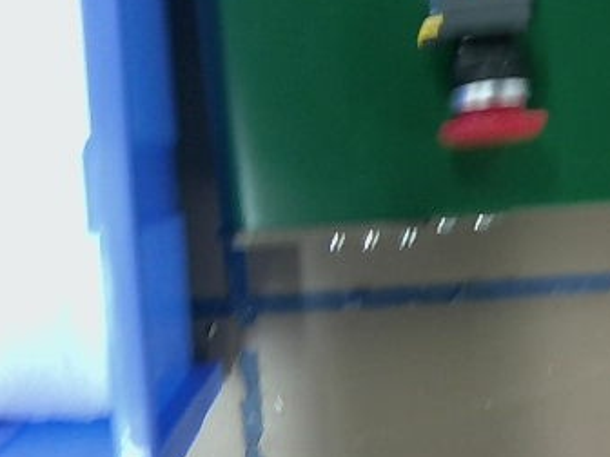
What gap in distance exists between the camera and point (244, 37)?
34.2cm

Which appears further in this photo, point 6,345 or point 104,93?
point 6,345

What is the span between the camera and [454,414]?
425mm

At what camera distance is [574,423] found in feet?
1.39

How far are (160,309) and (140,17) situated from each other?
0.12 metres

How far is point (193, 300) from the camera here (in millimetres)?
415

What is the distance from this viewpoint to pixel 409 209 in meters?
0.35

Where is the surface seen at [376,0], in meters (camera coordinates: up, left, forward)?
(0.091, -0.029, 0.336)

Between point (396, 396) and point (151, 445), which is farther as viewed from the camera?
point (396, 396)

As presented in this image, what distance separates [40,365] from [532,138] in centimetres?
24.3

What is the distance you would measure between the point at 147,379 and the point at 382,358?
6.41 inches

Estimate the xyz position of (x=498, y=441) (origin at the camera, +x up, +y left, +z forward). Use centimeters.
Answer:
(-11.0, -9.9, 42.5)

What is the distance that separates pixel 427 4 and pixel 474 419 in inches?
8.34

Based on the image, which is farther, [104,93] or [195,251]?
[195,251]

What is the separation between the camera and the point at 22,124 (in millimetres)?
389

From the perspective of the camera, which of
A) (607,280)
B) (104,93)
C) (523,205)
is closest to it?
(104,93)

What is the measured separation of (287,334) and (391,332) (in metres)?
0.05

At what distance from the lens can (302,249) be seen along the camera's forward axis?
419 mm

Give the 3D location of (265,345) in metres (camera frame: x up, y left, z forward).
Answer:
(-0.059, 0.019, 0.425)

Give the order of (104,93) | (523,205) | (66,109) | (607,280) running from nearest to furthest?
(104,93) < (523,205) < (66,109) < (607,280)

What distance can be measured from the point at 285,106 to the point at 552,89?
0.11 m

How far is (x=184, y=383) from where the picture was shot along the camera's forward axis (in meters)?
0.39

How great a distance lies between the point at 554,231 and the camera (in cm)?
41.3
